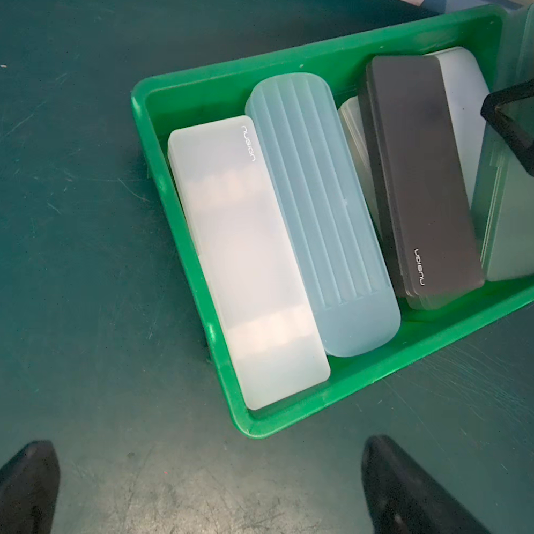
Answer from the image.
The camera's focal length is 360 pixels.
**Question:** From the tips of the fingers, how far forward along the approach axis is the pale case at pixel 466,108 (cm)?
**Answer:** 28.3 centimeters

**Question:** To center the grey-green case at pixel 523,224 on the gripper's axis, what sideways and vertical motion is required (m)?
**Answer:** right 0.258 meters, down 0.048 meters

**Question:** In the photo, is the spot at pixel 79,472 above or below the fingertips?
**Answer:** below

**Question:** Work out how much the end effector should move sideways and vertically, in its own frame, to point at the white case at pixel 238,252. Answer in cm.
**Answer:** right 1.8 centimeters, down 4.6 centimeters

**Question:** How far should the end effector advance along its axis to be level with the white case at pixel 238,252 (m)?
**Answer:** 0.158 meters

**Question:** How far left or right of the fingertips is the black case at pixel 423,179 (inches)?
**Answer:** right 7.0 inches

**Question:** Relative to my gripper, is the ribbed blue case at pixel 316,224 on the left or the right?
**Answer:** right

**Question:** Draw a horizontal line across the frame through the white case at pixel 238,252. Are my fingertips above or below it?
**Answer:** below

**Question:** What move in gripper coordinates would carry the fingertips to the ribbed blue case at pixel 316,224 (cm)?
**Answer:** right 8.0 centimeters, down 4.0 centimeters, forward 18.8 centimeters

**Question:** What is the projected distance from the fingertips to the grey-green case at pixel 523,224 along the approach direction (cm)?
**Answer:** 20.5 centimeters

